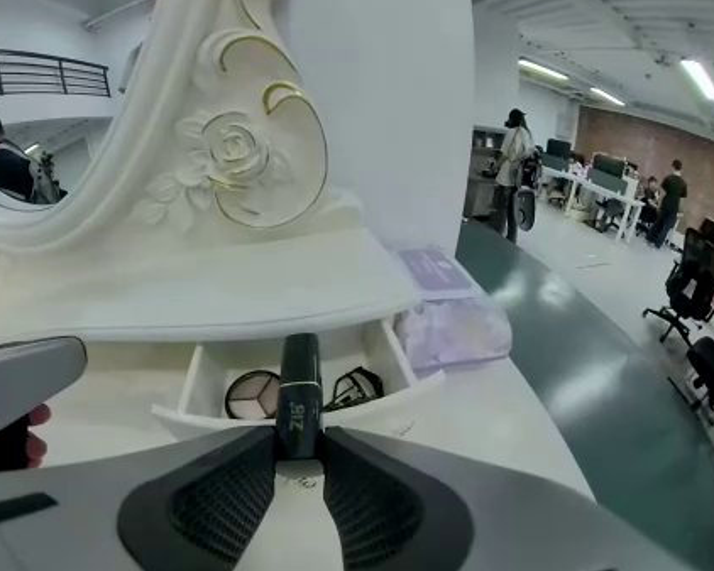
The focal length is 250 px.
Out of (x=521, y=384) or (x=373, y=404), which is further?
(x=521, y=384)

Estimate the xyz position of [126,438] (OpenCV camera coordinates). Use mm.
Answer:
(-198, 136, 144)

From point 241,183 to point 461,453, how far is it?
288 mm

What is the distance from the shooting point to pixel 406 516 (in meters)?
0.053

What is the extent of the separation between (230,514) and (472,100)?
406 millimetres

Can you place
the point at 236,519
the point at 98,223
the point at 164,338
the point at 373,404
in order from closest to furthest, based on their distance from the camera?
1. the point at 236,519
2. the point at 373,404
3. the point at 164,338
4. the point at 98,223

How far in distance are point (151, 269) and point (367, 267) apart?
23.0 centimetres

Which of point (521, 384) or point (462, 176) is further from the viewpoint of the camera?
point (462, 176)

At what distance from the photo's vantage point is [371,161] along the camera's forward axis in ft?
0.892

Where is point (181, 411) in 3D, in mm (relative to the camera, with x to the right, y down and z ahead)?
(-96, 72, 112)

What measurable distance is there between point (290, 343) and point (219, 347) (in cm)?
9.1

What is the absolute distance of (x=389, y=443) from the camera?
87 millimetres

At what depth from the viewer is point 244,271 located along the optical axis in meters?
0.210

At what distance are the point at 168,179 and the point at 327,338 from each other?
219 mm

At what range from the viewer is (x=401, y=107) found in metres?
0.252

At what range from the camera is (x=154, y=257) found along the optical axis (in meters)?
0.229

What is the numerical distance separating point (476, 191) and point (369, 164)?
3258 millimetres

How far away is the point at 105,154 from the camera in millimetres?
152

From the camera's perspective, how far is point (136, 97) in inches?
5.49

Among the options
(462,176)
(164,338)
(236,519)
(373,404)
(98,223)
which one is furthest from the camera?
(462,176)

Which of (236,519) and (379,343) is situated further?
(379,343)

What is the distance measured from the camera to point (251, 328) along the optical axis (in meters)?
0.152

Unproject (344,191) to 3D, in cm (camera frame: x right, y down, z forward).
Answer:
(-1.1, -9.7, 25.8)
